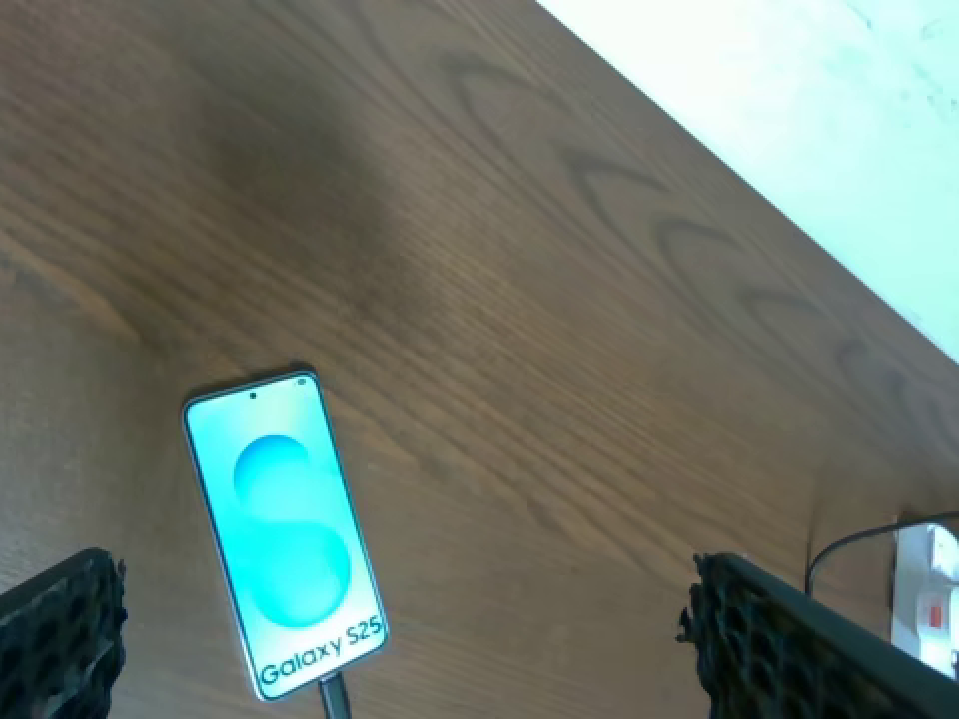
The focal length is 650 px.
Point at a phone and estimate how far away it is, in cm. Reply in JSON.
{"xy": [260, 432], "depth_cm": 31.6}
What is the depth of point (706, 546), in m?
0.465
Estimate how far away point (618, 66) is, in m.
0.503
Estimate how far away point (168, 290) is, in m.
0.314
